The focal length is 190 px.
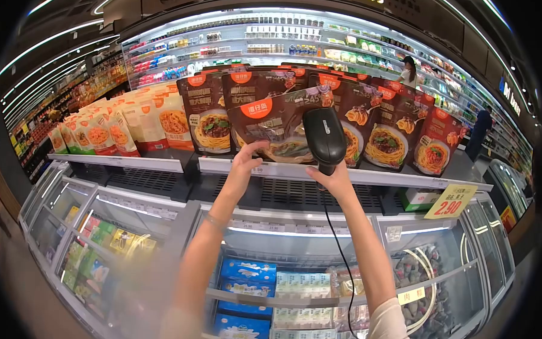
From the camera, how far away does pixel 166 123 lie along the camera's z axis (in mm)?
517

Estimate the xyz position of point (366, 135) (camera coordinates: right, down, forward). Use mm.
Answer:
(255, -91, 438)

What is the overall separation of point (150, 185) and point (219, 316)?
714 mm

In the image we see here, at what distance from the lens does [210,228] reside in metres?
0.308

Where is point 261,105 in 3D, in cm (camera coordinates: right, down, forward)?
(-1.6, -10.3, 28.6)

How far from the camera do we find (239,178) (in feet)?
1.089

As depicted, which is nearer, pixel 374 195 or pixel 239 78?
pixel 239 78

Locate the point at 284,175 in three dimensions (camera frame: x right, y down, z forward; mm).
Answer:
(35, 15, 491)

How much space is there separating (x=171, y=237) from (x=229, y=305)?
1.360ft

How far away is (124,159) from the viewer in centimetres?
52.3

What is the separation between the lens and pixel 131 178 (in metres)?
0.790

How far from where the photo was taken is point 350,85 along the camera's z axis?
15.02 inches

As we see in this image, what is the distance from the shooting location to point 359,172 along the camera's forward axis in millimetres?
475

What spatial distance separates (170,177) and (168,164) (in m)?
0.330

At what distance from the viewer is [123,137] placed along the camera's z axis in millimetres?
472

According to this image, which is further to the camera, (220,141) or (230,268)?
(230,268)

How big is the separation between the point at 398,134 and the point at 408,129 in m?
0.037

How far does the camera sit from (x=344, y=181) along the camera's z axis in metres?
0.320

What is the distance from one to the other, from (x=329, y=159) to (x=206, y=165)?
357 millimetres

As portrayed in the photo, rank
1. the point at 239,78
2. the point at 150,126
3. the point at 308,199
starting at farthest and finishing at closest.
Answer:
1. the point at 308,199
2. the point at 150,126
3. the point at 239,78

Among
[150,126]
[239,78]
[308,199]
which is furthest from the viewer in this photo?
[308,199]

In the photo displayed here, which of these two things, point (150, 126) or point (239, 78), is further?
point (150, 126)

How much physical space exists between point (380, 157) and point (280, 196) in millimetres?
406
